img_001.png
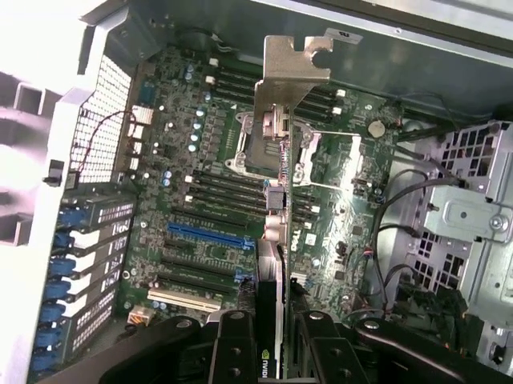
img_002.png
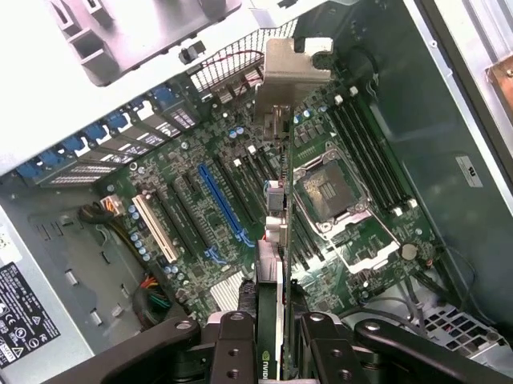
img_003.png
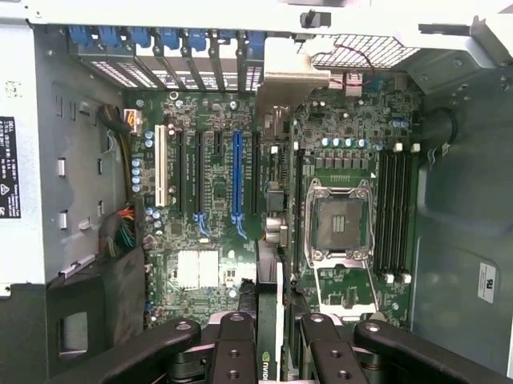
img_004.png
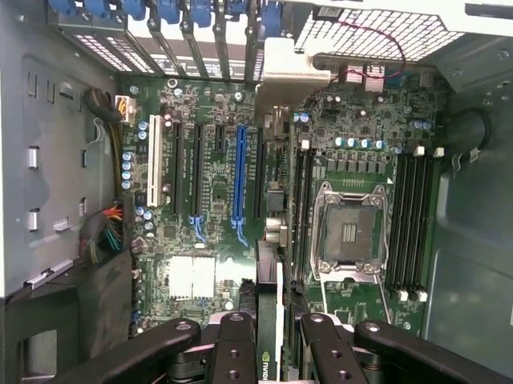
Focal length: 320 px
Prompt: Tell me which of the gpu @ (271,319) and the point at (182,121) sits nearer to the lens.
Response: Looks like the gpu @ (271,319).

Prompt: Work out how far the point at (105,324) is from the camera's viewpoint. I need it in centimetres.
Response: Close to 24.4 centimetres.

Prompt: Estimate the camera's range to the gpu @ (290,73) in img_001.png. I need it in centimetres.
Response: I'd estimate 11.1 centimetres.

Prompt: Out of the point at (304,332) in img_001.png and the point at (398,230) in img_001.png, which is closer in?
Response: The point at (304,332) in img_001.png sits closer.

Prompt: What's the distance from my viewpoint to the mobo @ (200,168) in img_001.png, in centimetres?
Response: Approximately 37.0 centimetres.

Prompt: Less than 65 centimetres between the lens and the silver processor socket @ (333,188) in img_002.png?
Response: yes

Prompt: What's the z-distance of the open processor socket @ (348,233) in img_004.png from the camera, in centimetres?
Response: 32.3 centimetres.

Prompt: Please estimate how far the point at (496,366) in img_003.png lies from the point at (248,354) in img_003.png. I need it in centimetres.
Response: approx 25.6 centimetres

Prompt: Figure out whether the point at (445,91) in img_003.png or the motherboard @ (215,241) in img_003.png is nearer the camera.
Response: Pretty sure it's the point at (445,91) in img_003.png.

